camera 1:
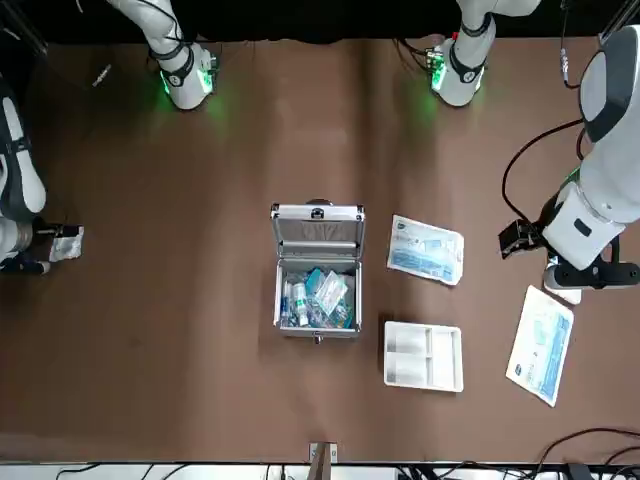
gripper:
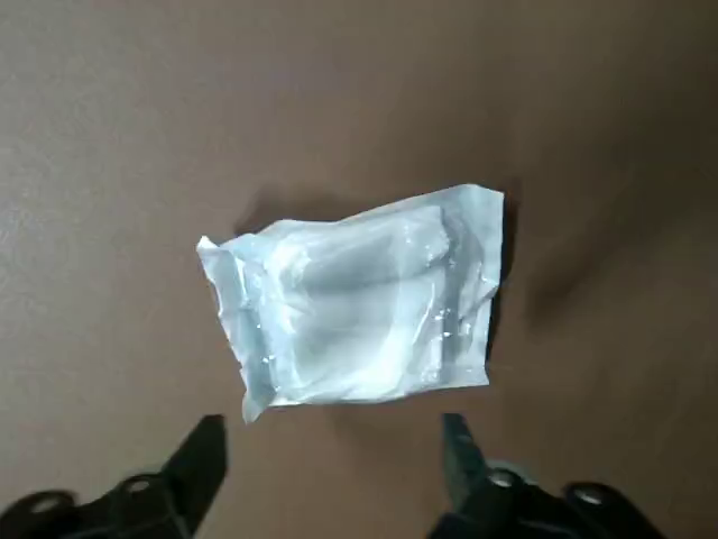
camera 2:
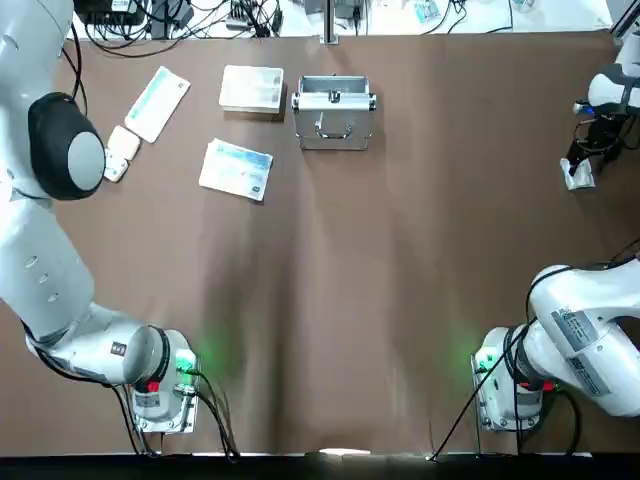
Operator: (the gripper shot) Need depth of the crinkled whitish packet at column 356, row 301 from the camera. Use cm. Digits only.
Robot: 16.7
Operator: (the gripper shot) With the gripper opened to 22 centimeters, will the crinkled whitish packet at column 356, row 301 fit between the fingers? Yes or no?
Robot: Yes.
